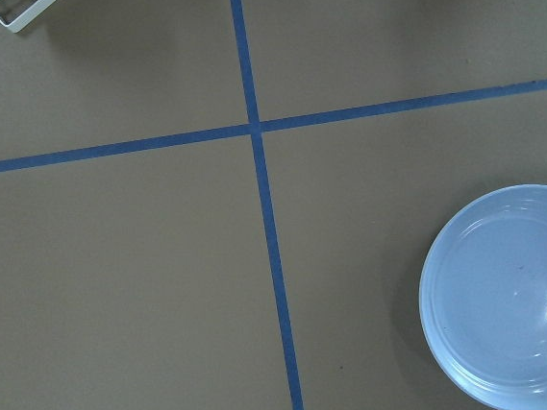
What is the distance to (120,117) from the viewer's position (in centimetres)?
40.1

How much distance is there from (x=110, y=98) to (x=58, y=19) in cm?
8.6

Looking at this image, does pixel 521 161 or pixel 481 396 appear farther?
pixel 521 161

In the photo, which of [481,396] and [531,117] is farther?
[531,117]

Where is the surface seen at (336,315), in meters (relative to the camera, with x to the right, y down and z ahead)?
(0.057, 0.100, 0.405)

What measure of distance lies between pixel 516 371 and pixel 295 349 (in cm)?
19.9

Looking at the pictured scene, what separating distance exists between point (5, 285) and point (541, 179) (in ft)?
1.634

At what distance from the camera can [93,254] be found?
1.305 ft

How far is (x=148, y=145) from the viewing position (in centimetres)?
40.2

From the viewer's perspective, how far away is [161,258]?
0.400 metres

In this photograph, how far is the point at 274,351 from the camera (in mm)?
401

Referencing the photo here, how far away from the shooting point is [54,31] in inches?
15.77

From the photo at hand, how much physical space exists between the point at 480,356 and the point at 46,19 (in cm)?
49.3

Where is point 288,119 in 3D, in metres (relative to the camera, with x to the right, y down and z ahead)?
(0.014, -0.078, 0.407)

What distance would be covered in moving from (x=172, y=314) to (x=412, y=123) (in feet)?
0.916

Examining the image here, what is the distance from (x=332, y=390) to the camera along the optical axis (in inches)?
15.83

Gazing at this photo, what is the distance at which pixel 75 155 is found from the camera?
399 millimetres

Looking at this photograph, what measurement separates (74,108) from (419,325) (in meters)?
0.369

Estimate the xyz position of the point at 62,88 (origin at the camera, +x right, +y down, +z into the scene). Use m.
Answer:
(-0.189, -0.105, 0.400)

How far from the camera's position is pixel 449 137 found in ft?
1.361
